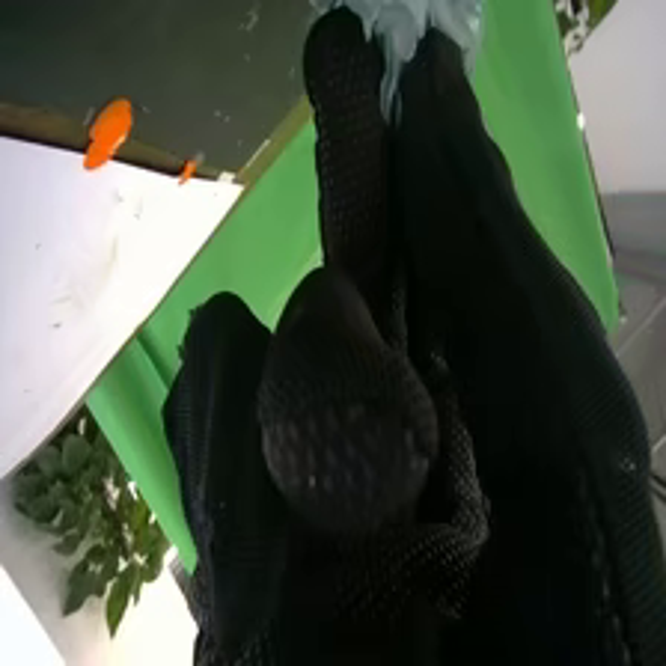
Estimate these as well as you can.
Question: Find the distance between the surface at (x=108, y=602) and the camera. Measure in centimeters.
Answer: The surface at (x=108, y=602) has a depth from the camera of 253.6 centimeters.

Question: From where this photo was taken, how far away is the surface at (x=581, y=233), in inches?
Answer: The distance from the camera to the surface at (x=581, y=233) is 52.2 inches.

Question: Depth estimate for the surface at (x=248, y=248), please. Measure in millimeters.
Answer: The surface at (x=248, y=248) has a depth from the camera of 1225 millimeters.

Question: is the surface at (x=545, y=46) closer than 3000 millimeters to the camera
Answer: Yes

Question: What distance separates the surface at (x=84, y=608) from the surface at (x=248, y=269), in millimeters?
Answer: Taking depth into account, the surface at (x=84, y=608) and the surface at (x=248, y=269) are 2376 millimeters apart.

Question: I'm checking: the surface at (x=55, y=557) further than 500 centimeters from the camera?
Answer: No

